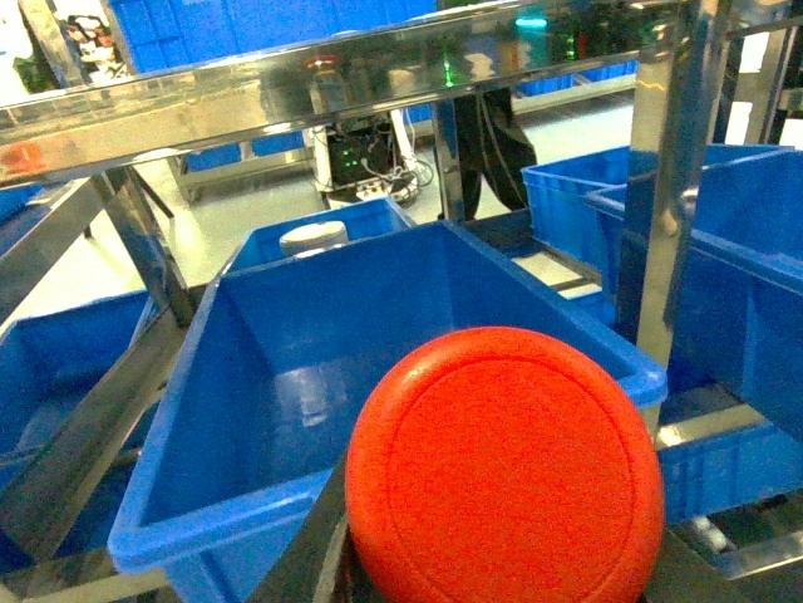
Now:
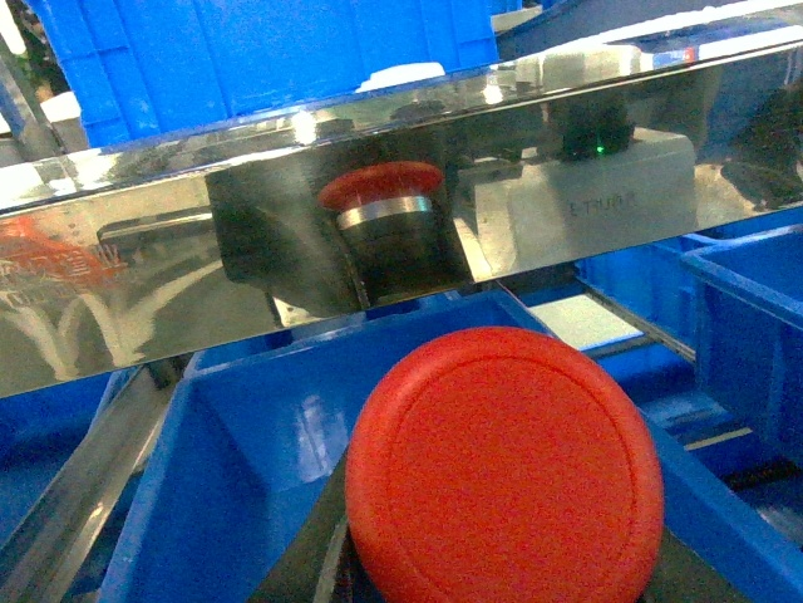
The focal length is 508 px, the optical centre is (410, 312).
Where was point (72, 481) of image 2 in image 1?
[119, 377]
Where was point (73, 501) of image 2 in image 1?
[120, 392]
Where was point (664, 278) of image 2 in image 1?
[590, 221]
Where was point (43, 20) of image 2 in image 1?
[117, 15]
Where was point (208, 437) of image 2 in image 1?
[229, 322]
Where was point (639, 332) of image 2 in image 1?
[578, 272]
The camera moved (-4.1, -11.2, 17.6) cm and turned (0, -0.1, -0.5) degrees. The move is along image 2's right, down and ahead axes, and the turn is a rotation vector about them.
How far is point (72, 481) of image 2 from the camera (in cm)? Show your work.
In image 1: (119, 377)
Lens distortion: small
Corrected for the turn = (119, 377) rotated by (0, 0.1, 0.5) degrees = (120, 374)
Disparity in y = 374 − 481 = -107 px
Pixels from centre = 374 − 312 = 62 px
Depth = (focal length × move down − pixels from centre × move ahead) / disparity = (508 × (-11.2) − 62 × 17.6) / (-107) = (-5689.6 − 1091.2) / (-107) = -6780.8 / (-107) = 63.4 cm
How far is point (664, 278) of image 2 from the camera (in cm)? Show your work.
In image 1: (590, 221)
Lens distortion: small
Corrected for the turn = (590, 221) rotated by (0, 0.1, 0.5) degrees = (592, 223)
Disparity in x = 592 − 664 = -72 px
Pixels from centre = 592 − 410 = 182 px
Depth = (focal length × move right − pixels from centre × move ahead) / disparity = (508 × (-4.1) − 182 × 17.6) / (-72) = (-2082.8 − 3203.2) / (-72) = -5286 / (-72) = 73.4 cm
